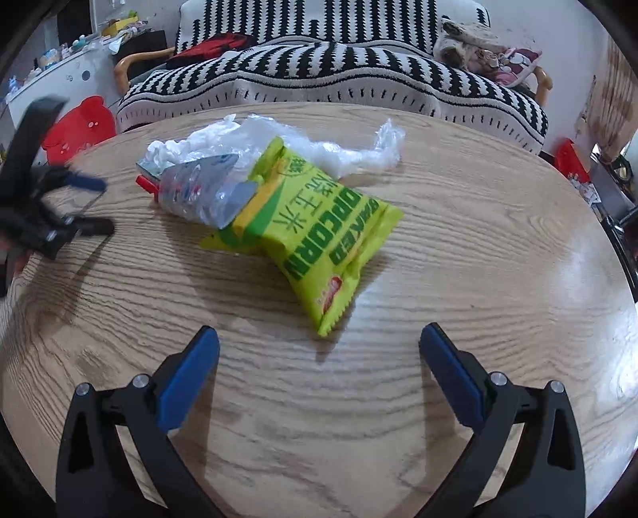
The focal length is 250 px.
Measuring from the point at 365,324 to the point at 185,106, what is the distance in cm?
84.7

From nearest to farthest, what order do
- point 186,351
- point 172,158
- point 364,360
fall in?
point 186,351
point 364,360
point 172,158

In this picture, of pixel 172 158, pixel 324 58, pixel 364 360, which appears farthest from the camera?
pixel 324 58

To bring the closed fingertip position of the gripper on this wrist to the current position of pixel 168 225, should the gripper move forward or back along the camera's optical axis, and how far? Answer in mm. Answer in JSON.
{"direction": "forward", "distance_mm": 30}

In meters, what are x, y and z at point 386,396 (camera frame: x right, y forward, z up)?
(0.030, 0.097, -0.061)

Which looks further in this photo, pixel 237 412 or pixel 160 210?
pixel 160 210

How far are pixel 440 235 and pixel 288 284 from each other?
10.4cm

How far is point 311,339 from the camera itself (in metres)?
0.11

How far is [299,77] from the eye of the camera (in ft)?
1.74

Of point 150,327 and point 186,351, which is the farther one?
point 150,327

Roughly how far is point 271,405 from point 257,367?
0.065 ft

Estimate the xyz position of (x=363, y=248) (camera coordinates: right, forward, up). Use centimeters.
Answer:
(2.1, 11.8, 0.7)

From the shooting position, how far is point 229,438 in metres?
0.08

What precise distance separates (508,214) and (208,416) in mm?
260

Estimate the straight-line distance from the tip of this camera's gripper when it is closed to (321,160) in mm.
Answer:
117

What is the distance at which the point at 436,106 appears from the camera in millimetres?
519

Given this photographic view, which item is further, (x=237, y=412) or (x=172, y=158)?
(x=172, y=158)

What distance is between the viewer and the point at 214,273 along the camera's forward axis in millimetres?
135

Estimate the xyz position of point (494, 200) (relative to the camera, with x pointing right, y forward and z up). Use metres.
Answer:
(0.159, 0.177, 0.056)

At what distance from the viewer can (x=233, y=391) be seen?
0.321ft

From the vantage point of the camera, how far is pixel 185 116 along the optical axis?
300mm

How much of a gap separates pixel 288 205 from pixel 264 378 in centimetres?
7.9

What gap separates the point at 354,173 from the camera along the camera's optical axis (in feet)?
0.61

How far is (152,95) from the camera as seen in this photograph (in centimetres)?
54.7

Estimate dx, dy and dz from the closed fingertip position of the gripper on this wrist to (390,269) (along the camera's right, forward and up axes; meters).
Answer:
(0.039, 0.007, 0.032)

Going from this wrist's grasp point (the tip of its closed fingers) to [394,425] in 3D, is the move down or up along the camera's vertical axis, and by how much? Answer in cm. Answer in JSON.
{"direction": "down", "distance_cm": 3.7}

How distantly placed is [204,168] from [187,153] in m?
0.07
